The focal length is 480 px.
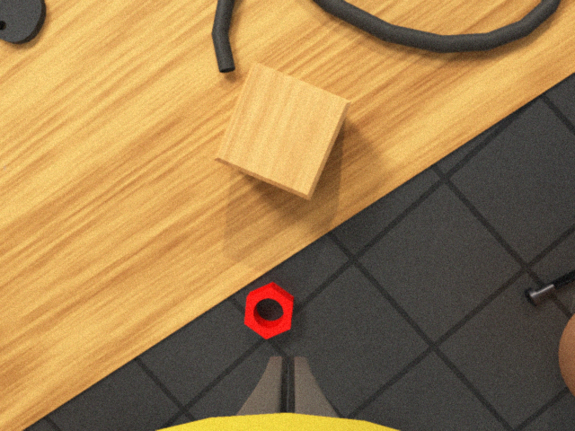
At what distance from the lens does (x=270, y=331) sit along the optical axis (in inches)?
7.81

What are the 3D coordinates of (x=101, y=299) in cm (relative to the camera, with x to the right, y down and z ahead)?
(-8.3, 3.7, 21.1)

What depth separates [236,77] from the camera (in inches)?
7.86

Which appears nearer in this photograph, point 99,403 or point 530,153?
point 530,153

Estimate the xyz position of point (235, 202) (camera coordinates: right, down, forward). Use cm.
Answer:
(-2.2, -0.6, 20.4)

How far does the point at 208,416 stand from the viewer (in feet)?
0.700

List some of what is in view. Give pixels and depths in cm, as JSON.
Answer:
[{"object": "block", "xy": [281, 130], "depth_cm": 16.4}, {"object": "nut", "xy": [262, 323], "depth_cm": 20.2}, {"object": "bolt", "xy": [548, 288], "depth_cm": 19.4}]

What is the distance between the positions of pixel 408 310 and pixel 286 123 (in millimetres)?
98

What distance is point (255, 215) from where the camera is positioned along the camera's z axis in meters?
0.204

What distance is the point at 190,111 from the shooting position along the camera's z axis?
0.202 meters

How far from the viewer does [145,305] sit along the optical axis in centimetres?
21.0

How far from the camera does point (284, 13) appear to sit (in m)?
0.197

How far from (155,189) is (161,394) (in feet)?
0.304

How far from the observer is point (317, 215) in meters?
0.202

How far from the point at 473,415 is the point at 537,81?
0.469 ft
